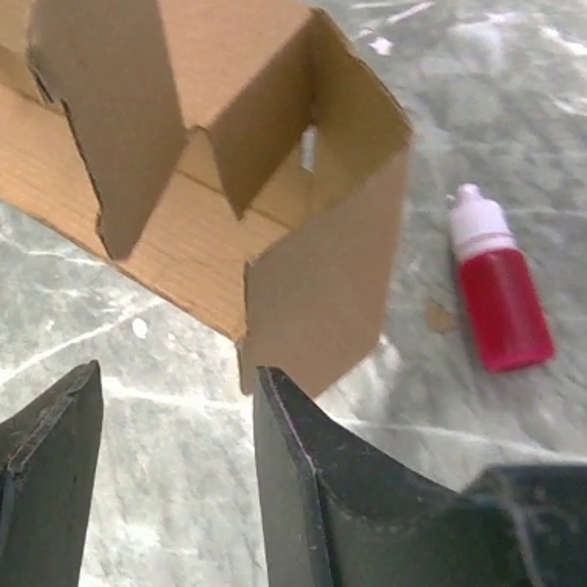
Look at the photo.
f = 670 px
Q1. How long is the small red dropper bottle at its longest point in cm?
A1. 5.9

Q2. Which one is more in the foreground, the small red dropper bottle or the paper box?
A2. paper box

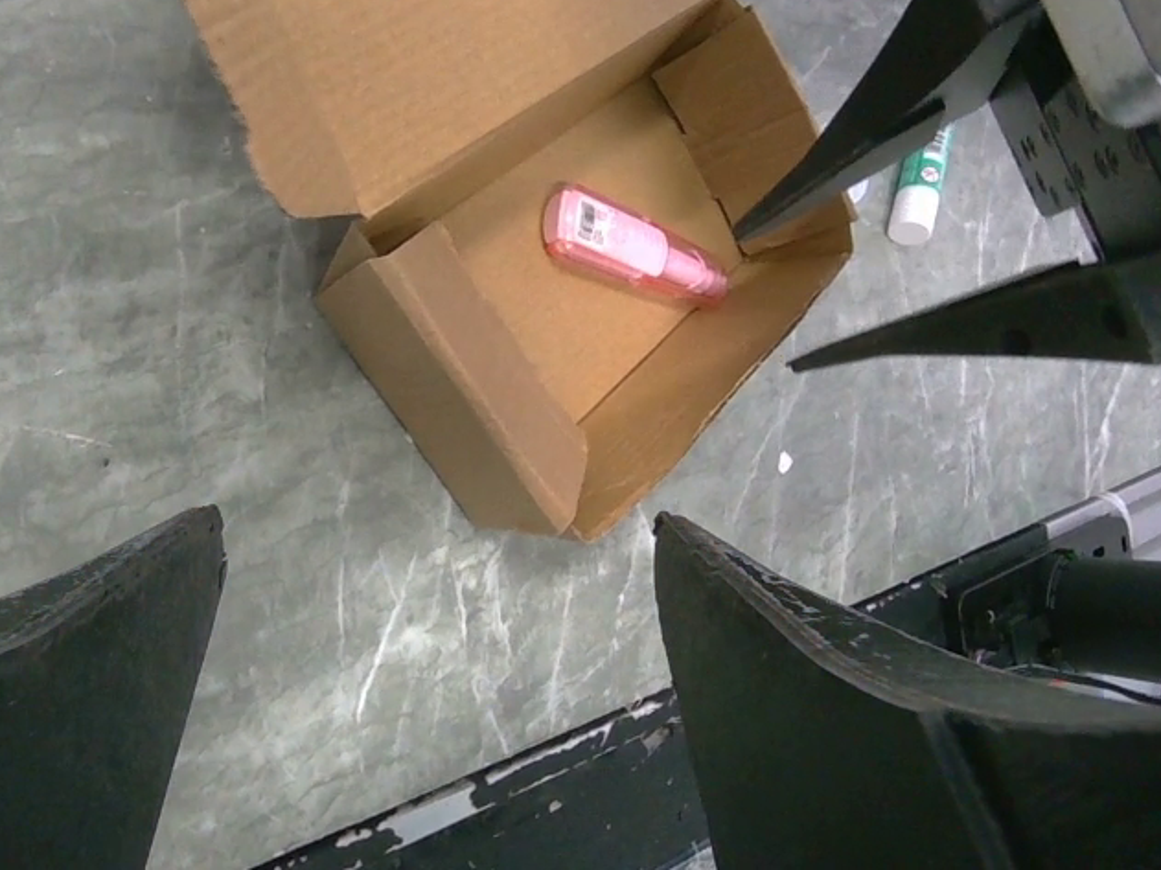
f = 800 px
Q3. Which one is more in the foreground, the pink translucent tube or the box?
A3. box

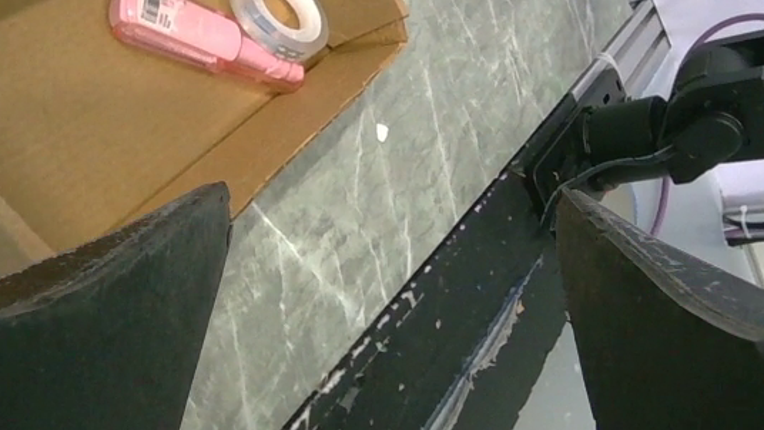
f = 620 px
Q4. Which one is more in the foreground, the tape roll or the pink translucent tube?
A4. pink translucent tube

